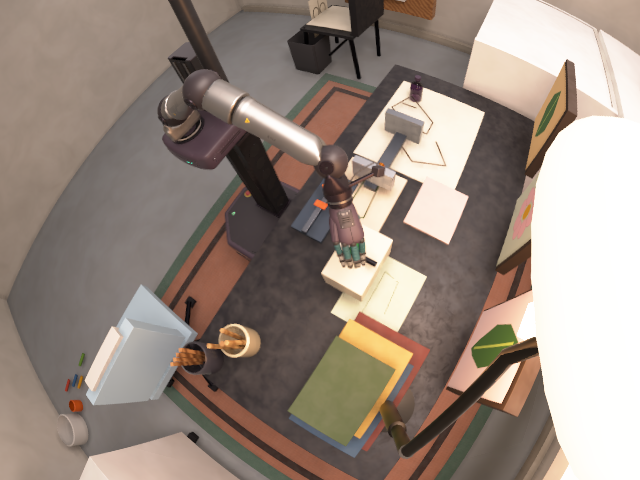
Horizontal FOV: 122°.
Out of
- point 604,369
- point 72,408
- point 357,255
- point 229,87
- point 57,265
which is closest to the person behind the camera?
point 604,369

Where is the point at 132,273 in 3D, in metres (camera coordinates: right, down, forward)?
(-1.477, 0.264, 2.031)

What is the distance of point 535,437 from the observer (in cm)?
122.0

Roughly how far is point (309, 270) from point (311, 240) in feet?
0.364

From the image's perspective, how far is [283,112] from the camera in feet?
7.871

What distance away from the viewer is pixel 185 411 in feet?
5.170

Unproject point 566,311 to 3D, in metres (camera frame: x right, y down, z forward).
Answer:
(0.100, 0.029, 0.090)

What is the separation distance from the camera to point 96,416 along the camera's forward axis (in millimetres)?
1619

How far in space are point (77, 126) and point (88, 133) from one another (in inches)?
7.25

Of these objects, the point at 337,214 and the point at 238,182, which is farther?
the point at 238,182

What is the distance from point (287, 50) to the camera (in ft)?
9.160

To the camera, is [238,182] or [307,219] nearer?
[307,219]

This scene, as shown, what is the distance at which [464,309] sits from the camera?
0.898 metres

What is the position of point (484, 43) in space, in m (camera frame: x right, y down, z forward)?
(0.721, -0.862, 0.975)

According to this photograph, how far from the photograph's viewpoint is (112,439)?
1541mm

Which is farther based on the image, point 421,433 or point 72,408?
point 72,408

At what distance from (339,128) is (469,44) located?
6.041ft

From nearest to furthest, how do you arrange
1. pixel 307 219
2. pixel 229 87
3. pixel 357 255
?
1. pixel 229 87
2. pixel 357 255
3. pixel 307 219

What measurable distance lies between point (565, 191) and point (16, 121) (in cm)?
374.6

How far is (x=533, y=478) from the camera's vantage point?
3.402ft

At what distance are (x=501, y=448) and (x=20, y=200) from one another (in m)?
4.789

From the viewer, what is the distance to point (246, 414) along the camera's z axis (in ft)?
5.058

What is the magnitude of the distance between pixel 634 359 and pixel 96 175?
143.53 inches
